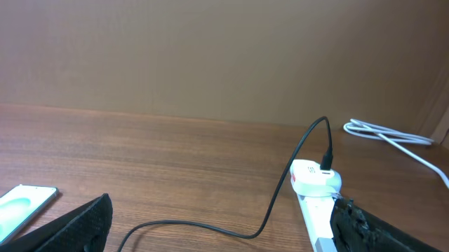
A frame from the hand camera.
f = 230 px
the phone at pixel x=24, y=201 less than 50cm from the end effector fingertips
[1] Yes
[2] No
[1] Yes

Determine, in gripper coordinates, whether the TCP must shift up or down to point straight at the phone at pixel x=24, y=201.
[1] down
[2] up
[1] down

